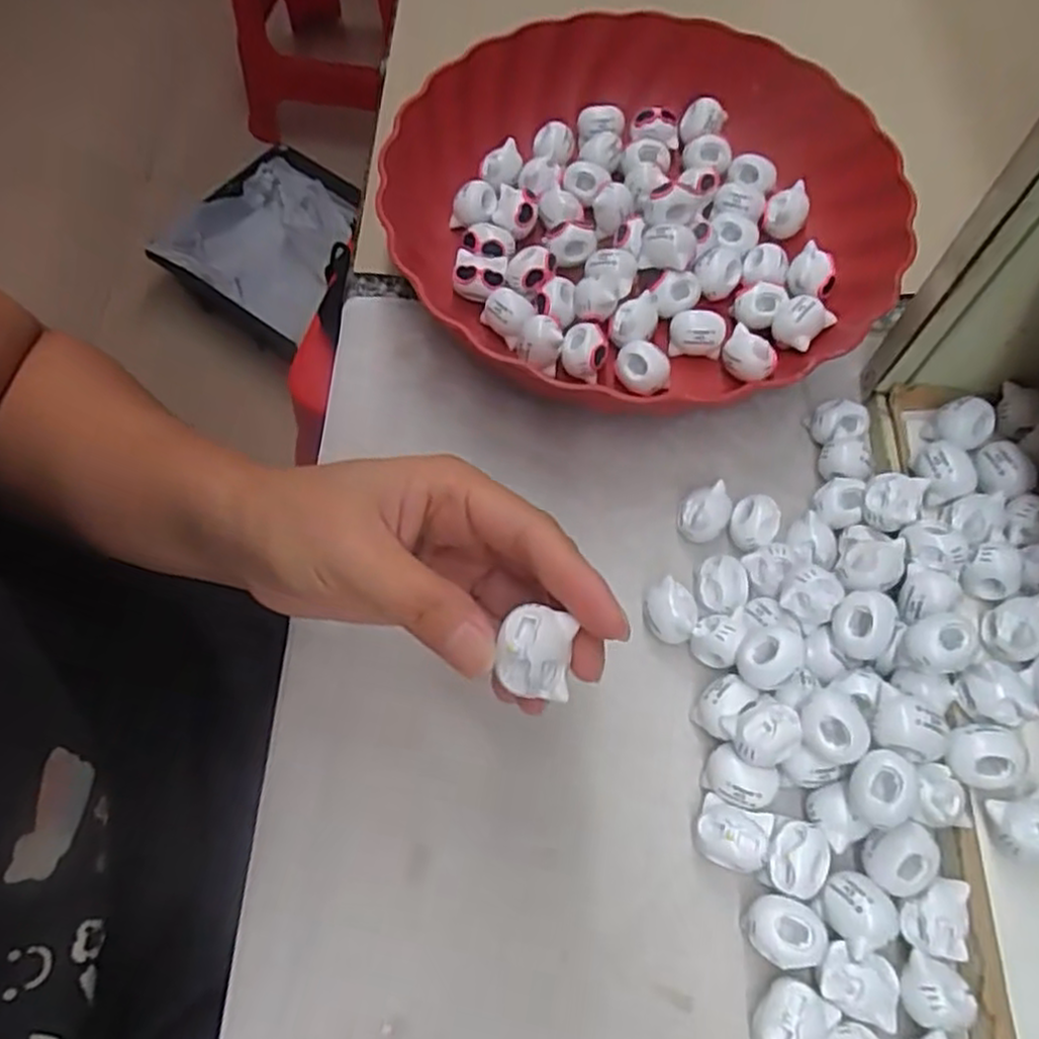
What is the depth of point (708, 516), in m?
0.316
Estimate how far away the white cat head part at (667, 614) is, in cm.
30.8
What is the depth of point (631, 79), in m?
0.349
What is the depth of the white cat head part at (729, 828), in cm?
27.2
